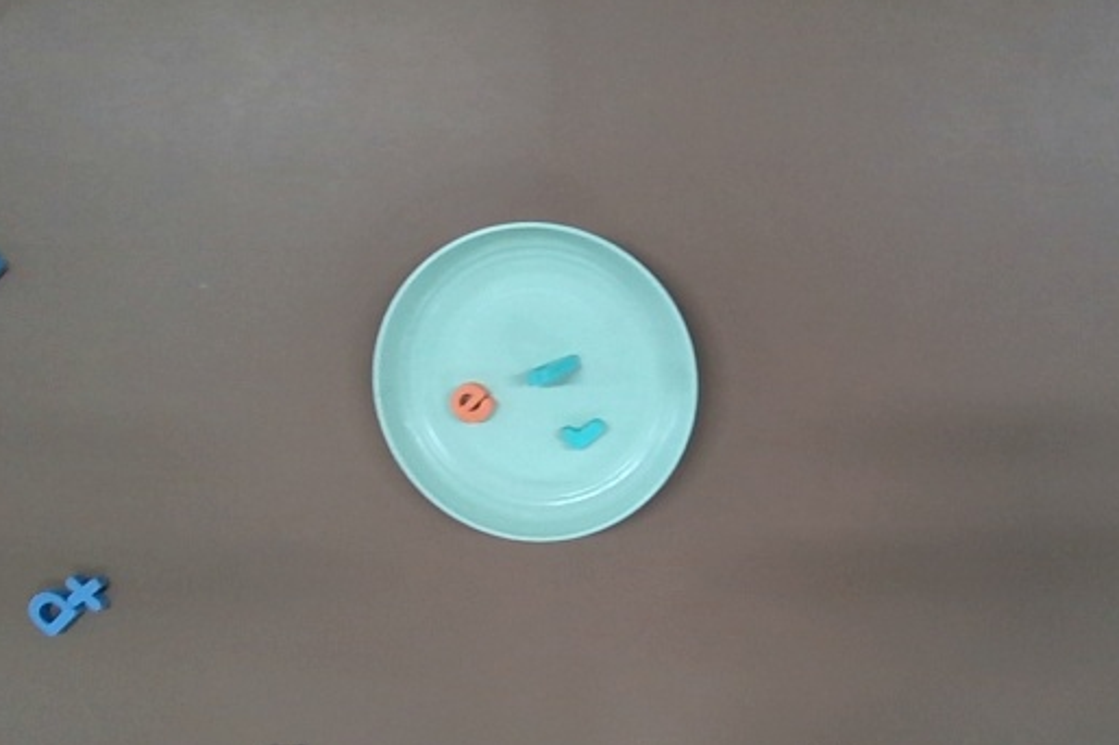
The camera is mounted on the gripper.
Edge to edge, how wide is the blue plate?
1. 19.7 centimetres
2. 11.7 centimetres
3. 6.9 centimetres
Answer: 1.
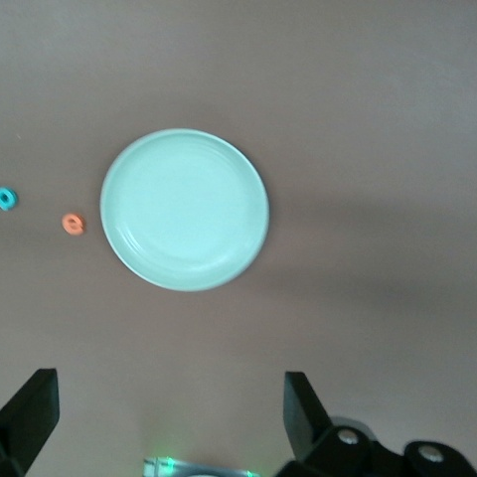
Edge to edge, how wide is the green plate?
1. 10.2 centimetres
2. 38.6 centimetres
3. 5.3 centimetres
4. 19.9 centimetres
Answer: 4.
